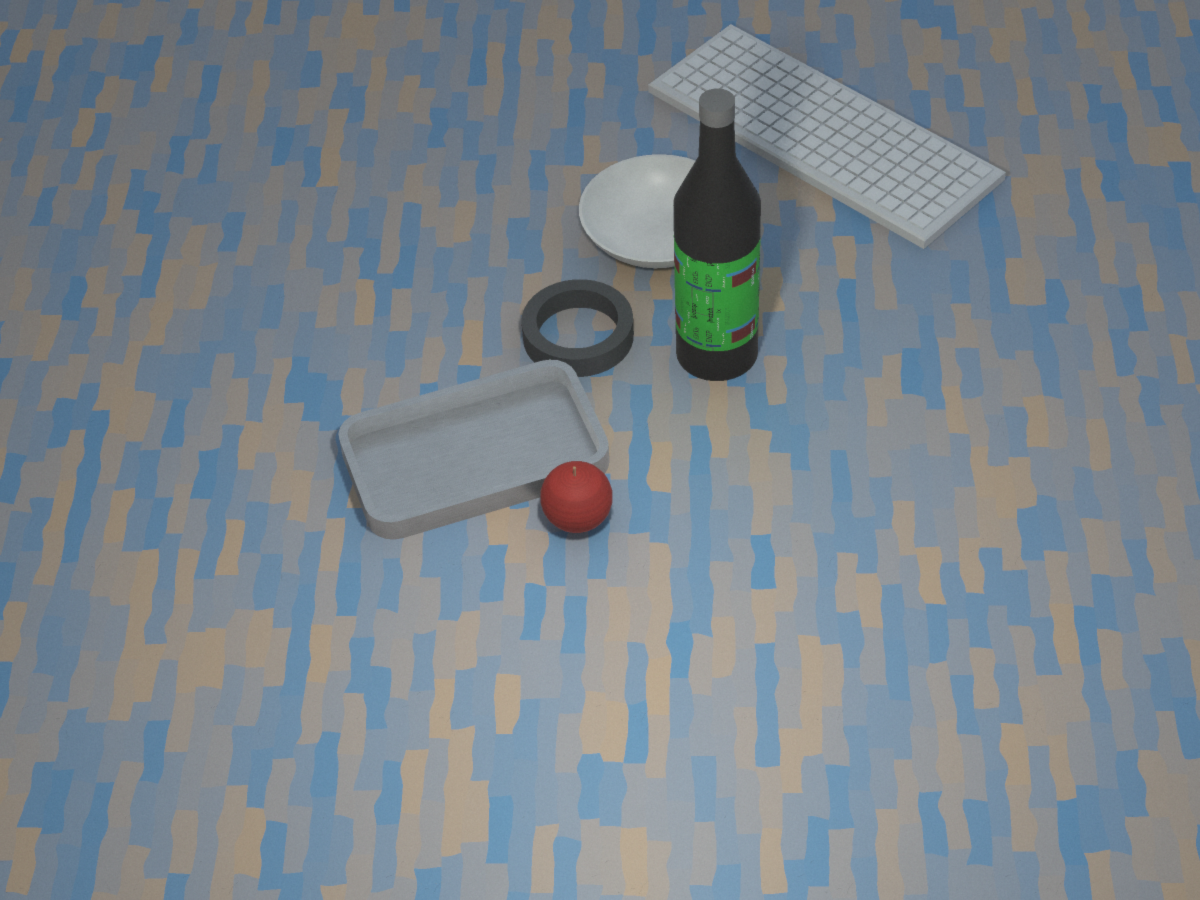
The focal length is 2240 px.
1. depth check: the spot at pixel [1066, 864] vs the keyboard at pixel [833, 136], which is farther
The keyboard at pixel [833, 136].
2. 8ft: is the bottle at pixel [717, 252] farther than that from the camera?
No.
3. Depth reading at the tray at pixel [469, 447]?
6.6ft.
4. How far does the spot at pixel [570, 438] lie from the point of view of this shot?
6.6ft.
